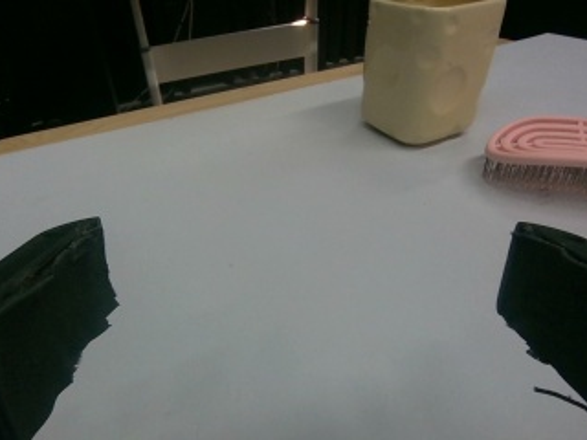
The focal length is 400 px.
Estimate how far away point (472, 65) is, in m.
0.312
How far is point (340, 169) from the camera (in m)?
0.326
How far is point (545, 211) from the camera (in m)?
0.269
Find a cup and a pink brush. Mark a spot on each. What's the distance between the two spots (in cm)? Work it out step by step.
Cup: pixel (431, 37), depth ≈ 28.8 cm
Pink brush: pixel (556, 153), depth ≈ 26.3 cm
Difference in the image plane ≈ 11.5 cm
Depth difference = 28.8 - 26.3 = 2.5 cm
Total distance = √(difference in the image plane² + depth difference²) = √(11.5² + 2.5²) = 11.8 cm
